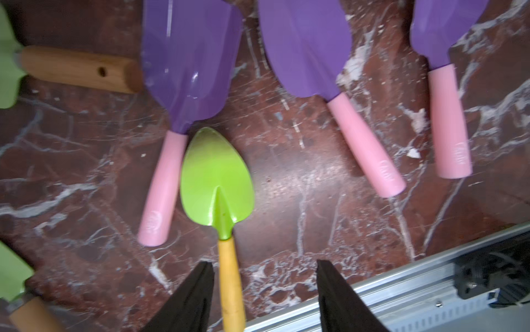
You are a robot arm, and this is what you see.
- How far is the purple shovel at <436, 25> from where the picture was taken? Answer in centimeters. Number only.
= 16.3
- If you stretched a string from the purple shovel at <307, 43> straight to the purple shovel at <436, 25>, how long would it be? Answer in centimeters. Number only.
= 11.5
